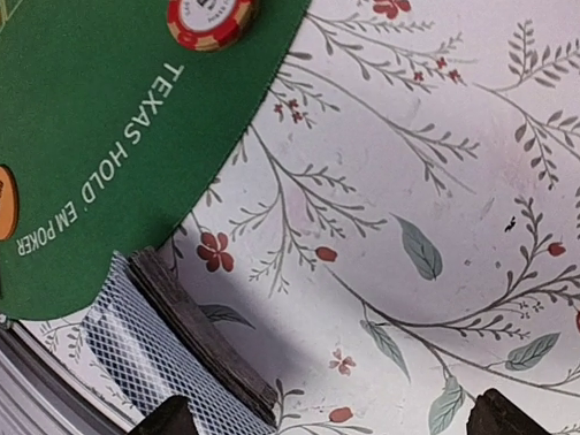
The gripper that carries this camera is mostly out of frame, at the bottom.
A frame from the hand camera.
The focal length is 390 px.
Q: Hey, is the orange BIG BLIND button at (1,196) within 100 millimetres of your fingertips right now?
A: No.
